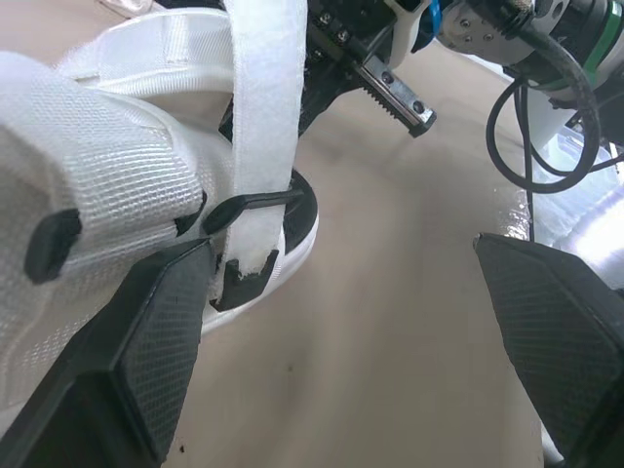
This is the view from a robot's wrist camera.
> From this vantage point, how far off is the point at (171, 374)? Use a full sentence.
From the viewpoint of this photo, the point at (171, 374) is 2.8 in away.
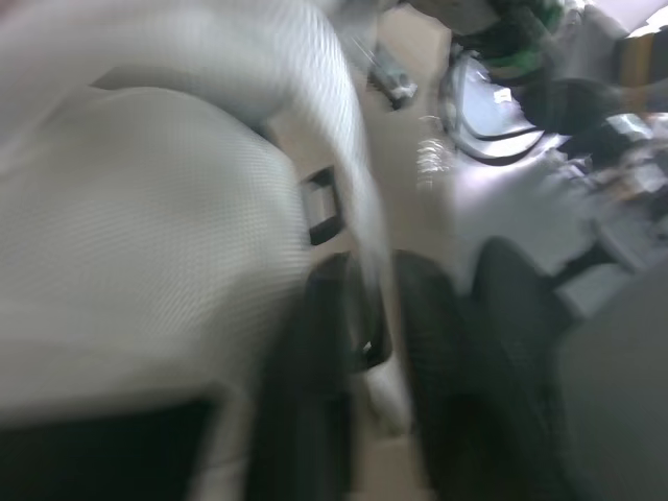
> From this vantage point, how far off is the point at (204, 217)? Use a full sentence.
From the viewpoint of this photo, the point at (204, 217) is 3.3 in away.
